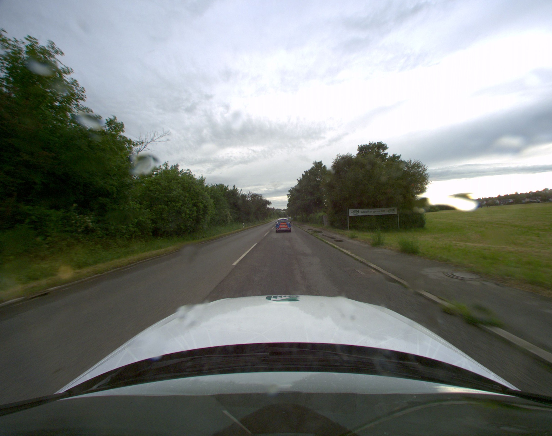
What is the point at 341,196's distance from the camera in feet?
65.7

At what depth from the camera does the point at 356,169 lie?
64.5ft

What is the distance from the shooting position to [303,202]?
46651mm

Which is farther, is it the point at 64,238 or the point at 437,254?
the point at 64,238

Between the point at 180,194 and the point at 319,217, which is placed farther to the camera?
the point at 319,217

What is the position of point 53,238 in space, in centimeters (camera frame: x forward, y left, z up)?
(876, 960, -91)

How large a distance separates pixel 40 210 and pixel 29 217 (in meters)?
1.06

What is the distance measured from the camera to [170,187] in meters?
17.2

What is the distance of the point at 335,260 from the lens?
7566 millimetres

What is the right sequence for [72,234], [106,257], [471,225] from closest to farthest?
[106,257]
[72,234]
[471,225]

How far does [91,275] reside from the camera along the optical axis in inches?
256

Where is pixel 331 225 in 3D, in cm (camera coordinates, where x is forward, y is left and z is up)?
(2683, -673, -109)

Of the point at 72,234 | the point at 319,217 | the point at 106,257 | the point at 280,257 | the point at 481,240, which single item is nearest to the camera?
the point at 280,257

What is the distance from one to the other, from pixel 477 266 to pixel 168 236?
18992 mm

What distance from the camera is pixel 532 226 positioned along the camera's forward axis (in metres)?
17.5

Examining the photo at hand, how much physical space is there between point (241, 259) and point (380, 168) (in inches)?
722

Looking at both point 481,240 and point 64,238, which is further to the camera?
point 481,240

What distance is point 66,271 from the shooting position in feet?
24.5

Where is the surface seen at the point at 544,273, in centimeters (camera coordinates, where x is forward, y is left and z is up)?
(403, -516, -108)

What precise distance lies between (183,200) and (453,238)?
758 inches

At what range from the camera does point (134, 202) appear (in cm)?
1457

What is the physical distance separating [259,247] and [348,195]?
39.8 ft

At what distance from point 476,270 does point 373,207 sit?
71.2 feet
